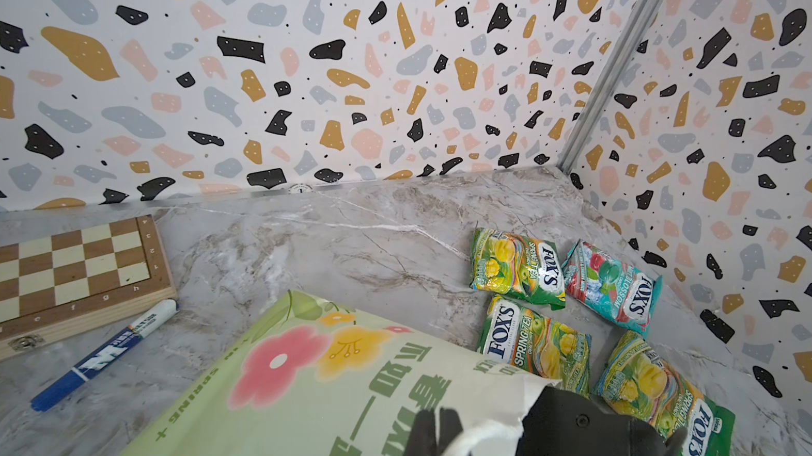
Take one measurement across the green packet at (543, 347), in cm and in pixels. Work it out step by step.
Real size ≈ 15.0 cm
Opposite edges: (484, 322), (589, 367)
Size in the image = √((589 - 484)² + (367 - 322)²) = 114 px
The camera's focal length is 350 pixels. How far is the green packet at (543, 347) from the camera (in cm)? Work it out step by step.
Depth = focal length × real size / size in the image = 350 × 15.0 / 114 = 46.1 cm
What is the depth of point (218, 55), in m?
0.439
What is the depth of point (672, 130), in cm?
65.4
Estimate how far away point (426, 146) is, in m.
0.673
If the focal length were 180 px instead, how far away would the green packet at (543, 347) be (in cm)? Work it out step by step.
Depth = focal length × real size / size in the image = 180 × 15.0 / 114 = 23.7 cm
